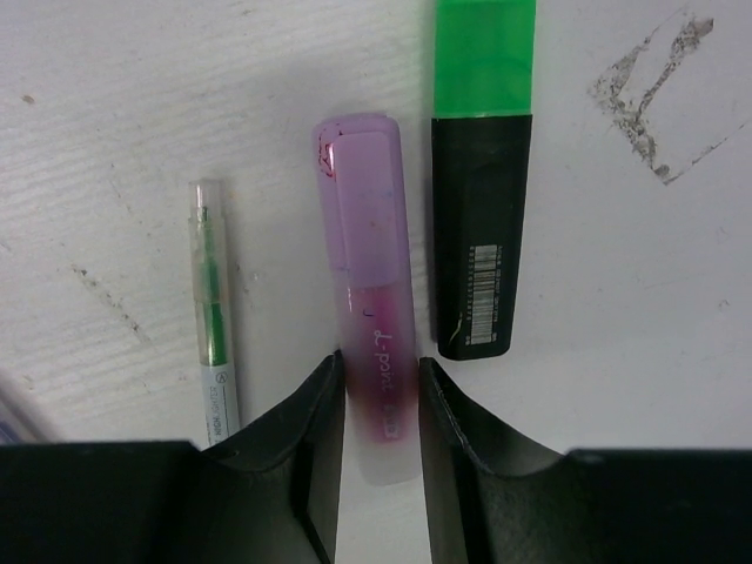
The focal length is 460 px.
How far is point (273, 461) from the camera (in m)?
0.068
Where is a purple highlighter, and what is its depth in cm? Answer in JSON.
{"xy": [358, 152], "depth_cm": 11.6}
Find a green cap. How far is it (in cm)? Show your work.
Pixel: (484, 35)
Edge pixels: (436, 58), (532, 58)
Span in the image = 532 - 436 = 96 px
True span ≈ 2.5 cm
Depth = focal length × true span / span in the image = 460 × 2.5 / 96 = 12.0 cm
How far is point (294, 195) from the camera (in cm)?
13.2
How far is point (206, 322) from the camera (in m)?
0.138
